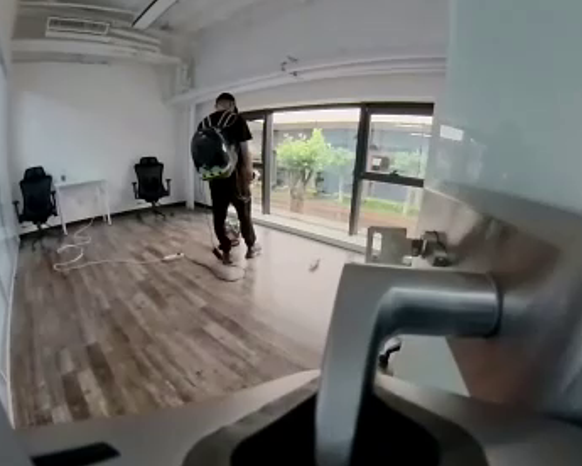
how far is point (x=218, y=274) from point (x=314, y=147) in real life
2.21 m
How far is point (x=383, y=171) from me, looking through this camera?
2.91 m
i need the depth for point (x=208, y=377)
1.21 m
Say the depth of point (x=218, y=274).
2.36 m
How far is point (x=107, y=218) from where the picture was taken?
4.18 m
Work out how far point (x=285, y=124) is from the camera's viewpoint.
3.77 m
